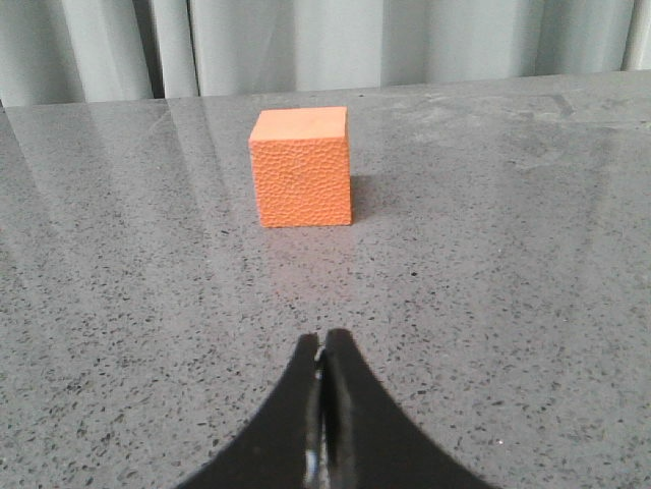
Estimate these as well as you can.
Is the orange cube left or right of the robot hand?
Left, I think.

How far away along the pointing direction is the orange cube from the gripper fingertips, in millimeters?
Something like 198 millimetres.

